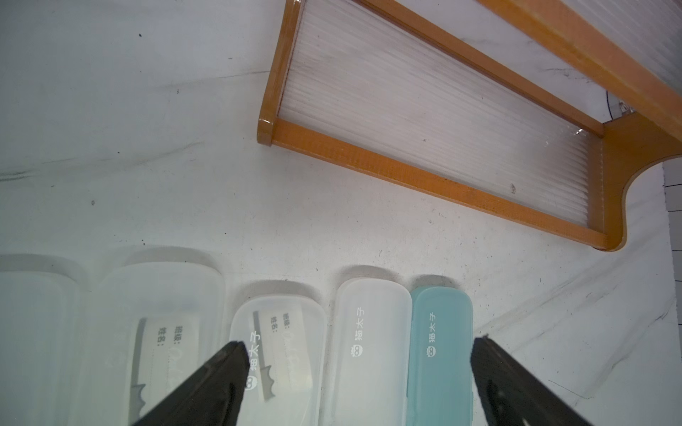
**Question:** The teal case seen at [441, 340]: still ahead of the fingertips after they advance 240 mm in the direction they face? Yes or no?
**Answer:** No

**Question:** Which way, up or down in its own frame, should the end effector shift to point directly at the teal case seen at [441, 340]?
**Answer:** Down

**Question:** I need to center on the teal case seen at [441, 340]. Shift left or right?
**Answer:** right

